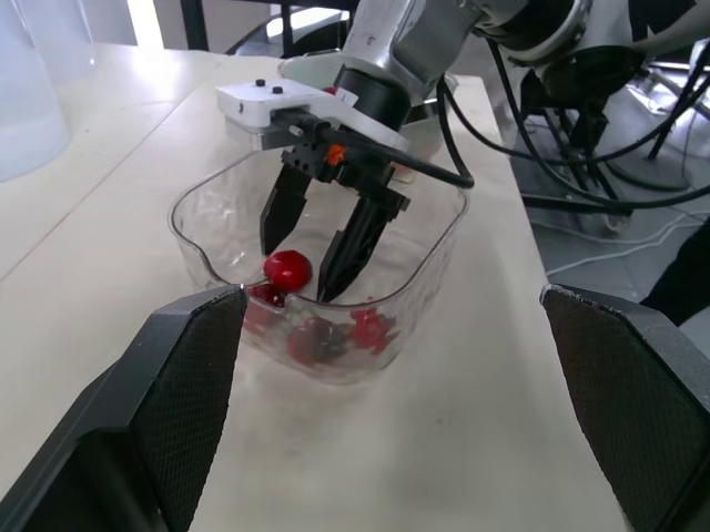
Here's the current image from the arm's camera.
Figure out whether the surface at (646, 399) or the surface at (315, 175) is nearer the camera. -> The surface at (646, 399)
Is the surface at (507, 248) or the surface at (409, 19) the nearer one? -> The surface at (409, 19)
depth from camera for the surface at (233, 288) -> 9.5 centimeters
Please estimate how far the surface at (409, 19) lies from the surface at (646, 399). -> 23.0 centimeters
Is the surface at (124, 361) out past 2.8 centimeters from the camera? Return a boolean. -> True
